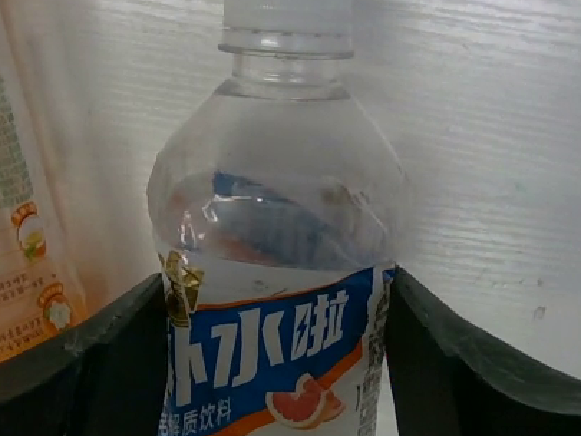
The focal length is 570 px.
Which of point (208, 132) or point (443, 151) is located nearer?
point (208, 132)

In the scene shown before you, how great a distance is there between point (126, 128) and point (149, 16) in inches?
1.44

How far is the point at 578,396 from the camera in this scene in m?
0.07

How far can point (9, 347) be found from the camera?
0.16 meters

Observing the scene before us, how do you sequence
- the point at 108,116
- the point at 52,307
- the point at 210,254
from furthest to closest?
the point at 108,116, the point at 52,307, the point at 210,254

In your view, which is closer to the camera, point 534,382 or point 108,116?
point 534,382

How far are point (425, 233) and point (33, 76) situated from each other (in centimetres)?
13.9

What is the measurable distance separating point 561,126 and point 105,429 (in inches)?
6.09

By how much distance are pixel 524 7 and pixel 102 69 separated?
0.433ft

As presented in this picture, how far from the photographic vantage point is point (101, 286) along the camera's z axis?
0.678 ft

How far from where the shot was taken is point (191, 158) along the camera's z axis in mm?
131

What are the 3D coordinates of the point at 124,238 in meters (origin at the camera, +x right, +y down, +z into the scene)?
(-0.058, 0.007, 0.200)

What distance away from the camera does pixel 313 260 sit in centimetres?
12.5

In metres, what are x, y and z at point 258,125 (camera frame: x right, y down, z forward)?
(-0.007, -0.022, 0.132)

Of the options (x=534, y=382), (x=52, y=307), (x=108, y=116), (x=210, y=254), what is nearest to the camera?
(x=534, y=382)

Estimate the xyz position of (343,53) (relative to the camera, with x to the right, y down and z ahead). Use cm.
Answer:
(1.3, -4.1, 14.0)

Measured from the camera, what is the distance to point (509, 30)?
16.8 centimetres

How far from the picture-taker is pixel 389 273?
13.4 centimetres

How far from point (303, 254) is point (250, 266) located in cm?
1.2

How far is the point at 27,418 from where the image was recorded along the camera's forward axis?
0.07 metres

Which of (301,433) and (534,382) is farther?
(301,433)

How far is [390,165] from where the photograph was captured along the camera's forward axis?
0.18m

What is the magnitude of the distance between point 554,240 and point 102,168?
0.503 feet
